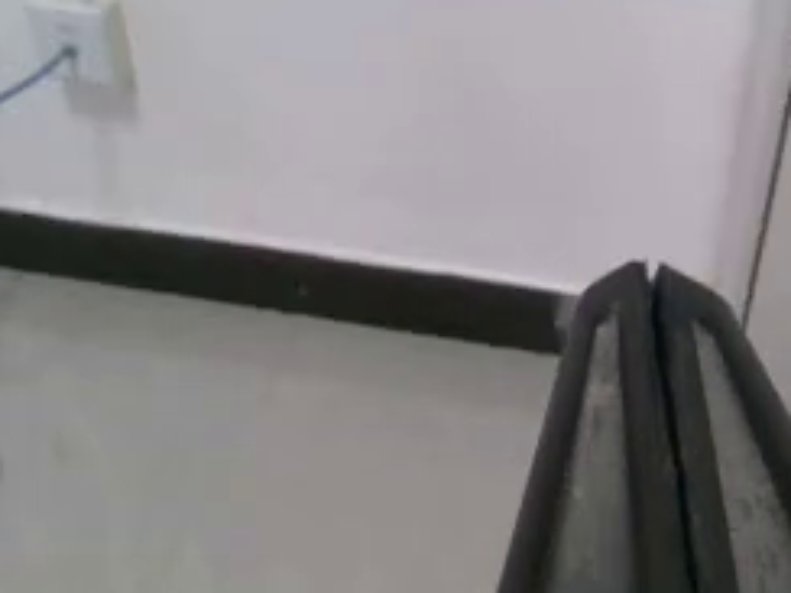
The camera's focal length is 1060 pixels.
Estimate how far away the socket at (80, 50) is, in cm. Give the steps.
True size ≈ 5.6 cm
Endpoints: (77, 2), (82, 83)
Size in pixels = sqrt((82 - 77)^2 + (83 - 2)^2) = 81 px
Depth = focal length * true size / size in pixels = 1060 * 5.6 / 81 = 73.3 cm
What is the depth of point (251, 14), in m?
0.73
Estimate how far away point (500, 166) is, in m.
0.77
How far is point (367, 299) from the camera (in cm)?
84.8
